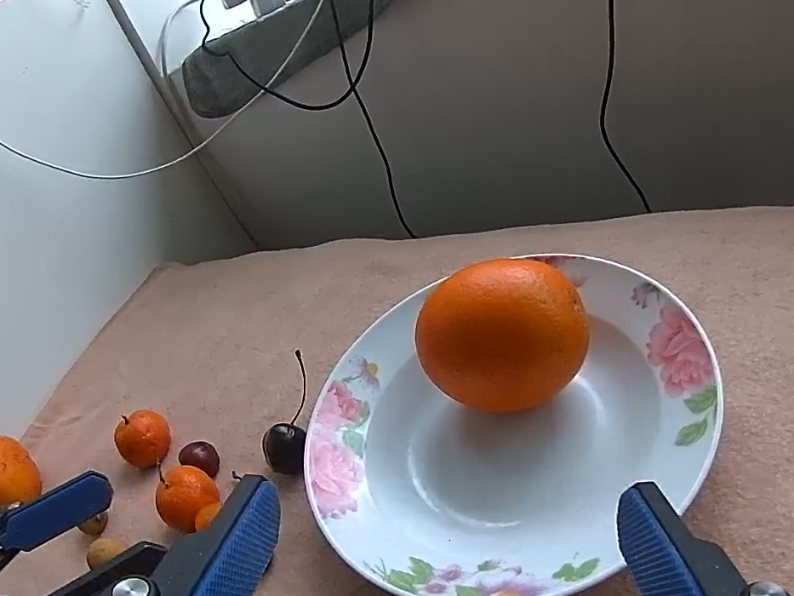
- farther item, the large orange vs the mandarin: The mandarin
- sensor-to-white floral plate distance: 21 cm
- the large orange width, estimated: 7 cm
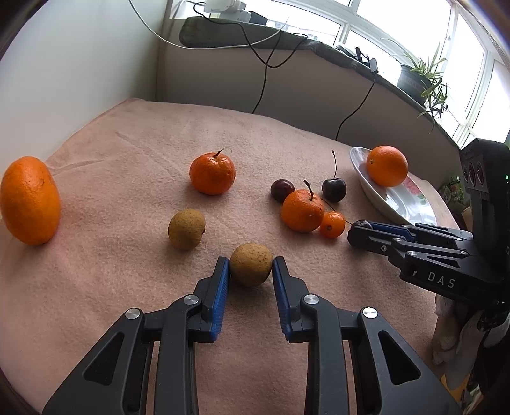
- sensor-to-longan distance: 11 cm
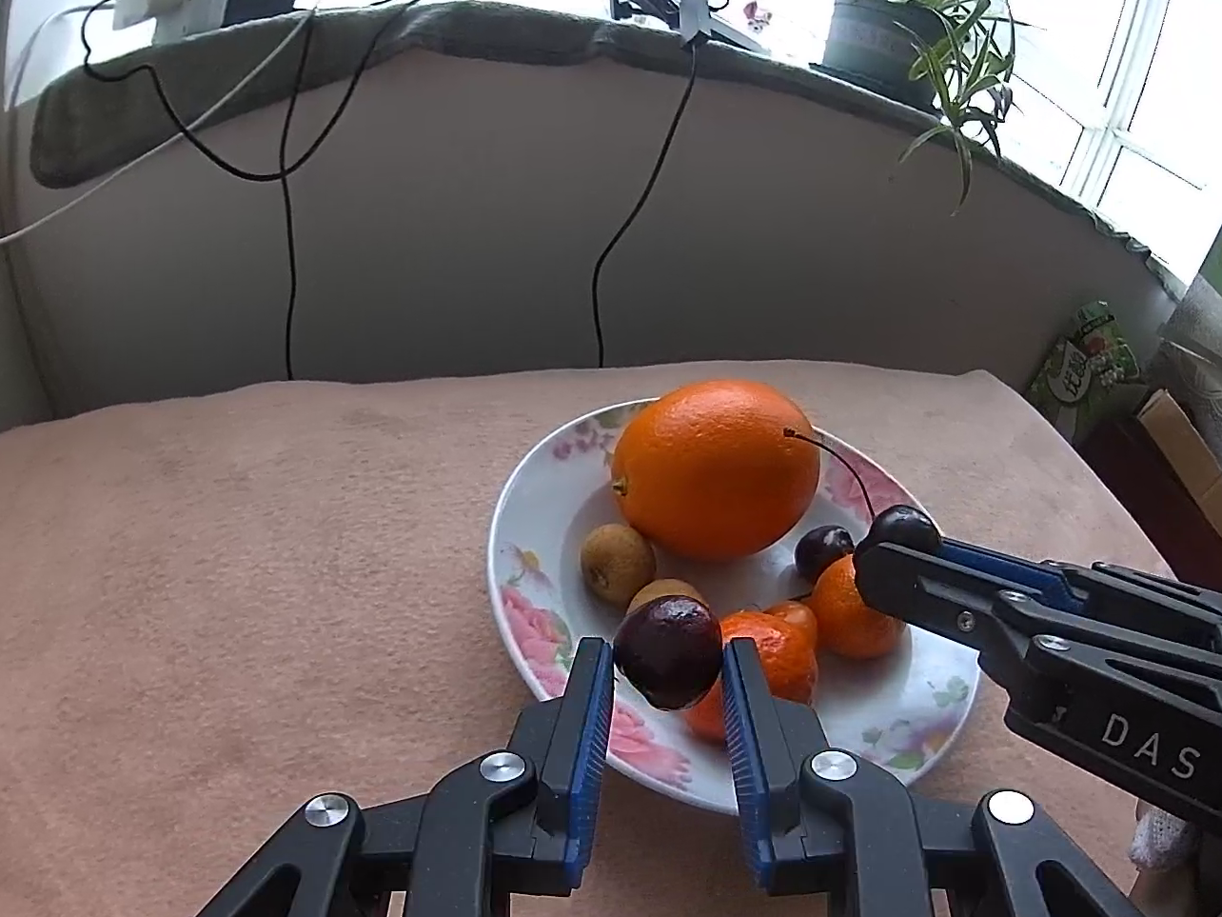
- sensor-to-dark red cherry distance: 11 cm
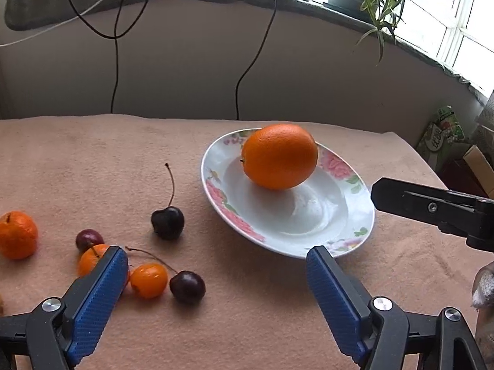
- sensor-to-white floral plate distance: 23 cm
